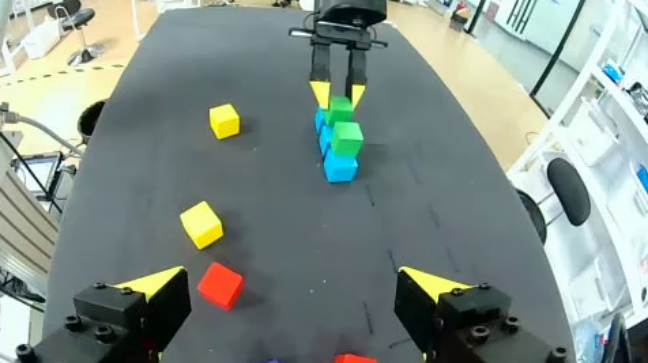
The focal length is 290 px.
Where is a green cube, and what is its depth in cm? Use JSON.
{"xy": [346, 140], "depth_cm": 32.3}
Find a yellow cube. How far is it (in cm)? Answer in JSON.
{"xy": [202, 222], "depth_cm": 25.8}
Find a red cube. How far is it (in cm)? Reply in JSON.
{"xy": [219, 286], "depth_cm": 22.3}
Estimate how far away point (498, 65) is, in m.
3.053
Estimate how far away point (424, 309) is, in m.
0.080
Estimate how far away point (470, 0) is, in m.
3.523
